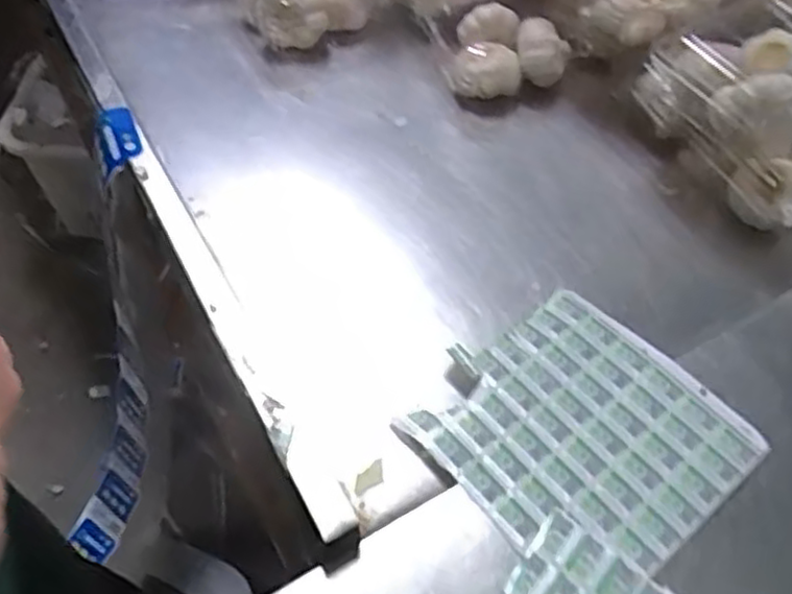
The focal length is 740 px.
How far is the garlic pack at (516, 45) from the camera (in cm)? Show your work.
Endpoints: (449, 60), (569, 59)
Real span ≈ 10.9 cm
Apparent span = sqrt((569 - 449)^2 + (60 - 59)^2) = 120 px
Depth = focal length * real span / apparent span = 740 * 10.9 / 120 = 67.2 cm
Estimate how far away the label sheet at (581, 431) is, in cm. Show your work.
Endpoints: (482, 350), (681, 544)
Real span ≈ 17.6 cm
Apparent span = sqrt((681 - 482)^2 + (544 - 350)^2) = 278 px
Depth = focal length * real span / apparent span = 740 * 17.6 / 278 = 46.8 cm
